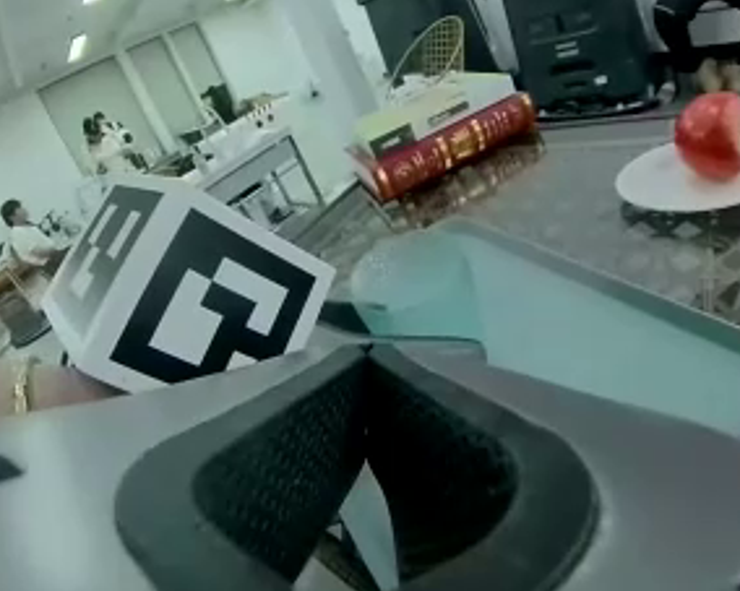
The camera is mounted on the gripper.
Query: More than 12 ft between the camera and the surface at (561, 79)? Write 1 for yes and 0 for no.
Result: 0
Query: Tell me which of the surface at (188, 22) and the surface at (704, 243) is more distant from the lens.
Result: the surface at (188, 22)
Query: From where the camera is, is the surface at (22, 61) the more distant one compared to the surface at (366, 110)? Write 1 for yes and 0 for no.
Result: 1
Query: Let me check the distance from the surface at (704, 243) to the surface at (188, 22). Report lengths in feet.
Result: 18.3 ft
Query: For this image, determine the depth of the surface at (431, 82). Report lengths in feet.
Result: 5.2 ft
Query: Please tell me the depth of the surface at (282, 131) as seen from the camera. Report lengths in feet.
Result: 6.7 ft
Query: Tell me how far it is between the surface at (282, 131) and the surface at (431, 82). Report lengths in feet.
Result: 3.0 ft
